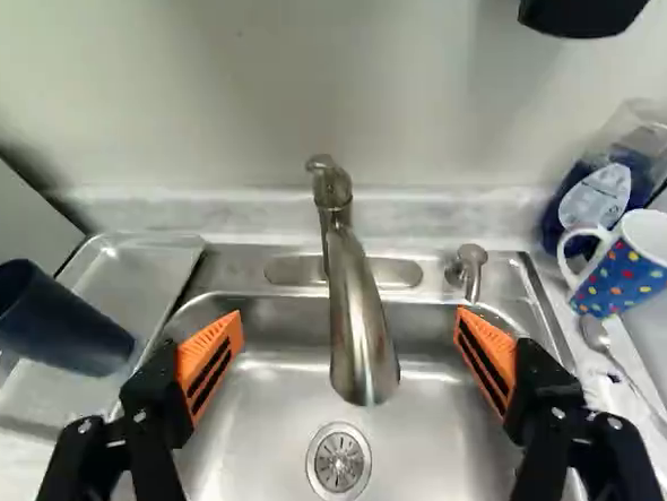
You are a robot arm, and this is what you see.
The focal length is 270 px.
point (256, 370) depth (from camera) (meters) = 0.530
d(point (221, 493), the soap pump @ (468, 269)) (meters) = 0.473
